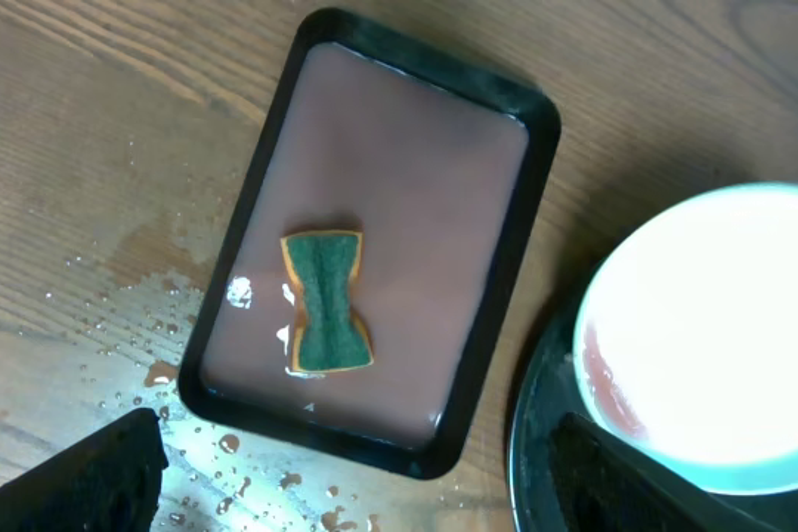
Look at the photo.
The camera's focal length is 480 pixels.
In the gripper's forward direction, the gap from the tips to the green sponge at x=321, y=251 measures 0.213 m.
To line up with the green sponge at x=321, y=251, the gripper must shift left.
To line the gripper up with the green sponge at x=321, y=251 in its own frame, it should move 0.023 m left and 0.056 m down.
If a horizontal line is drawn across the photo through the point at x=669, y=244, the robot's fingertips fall below it.
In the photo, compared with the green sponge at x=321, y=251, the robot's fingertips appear lower.
